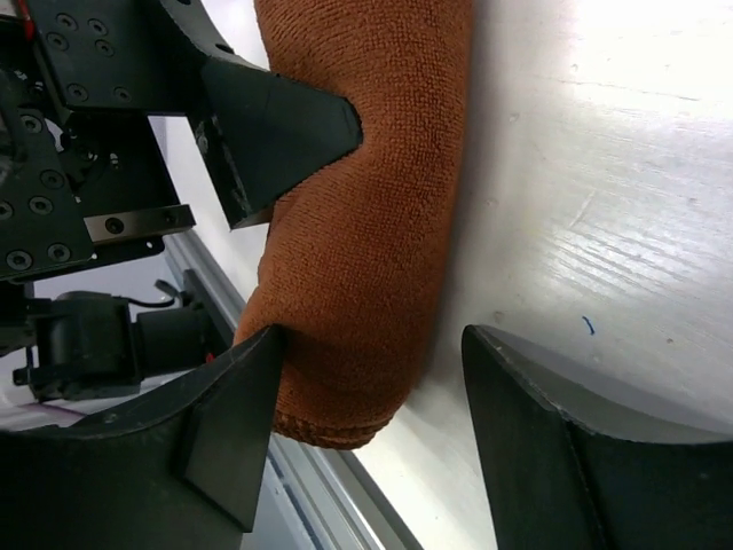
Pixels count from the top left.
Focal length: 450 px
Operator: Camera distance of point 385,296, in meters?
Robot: 0.136
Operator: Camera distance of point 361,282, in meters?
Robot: 0.134
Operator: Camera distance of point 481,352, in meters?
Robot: 0.126
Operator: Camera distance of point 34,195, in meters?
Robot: 0.133
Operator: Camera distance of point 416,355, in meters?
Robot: 0.152
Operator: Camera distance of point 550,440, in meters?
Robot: 0.076
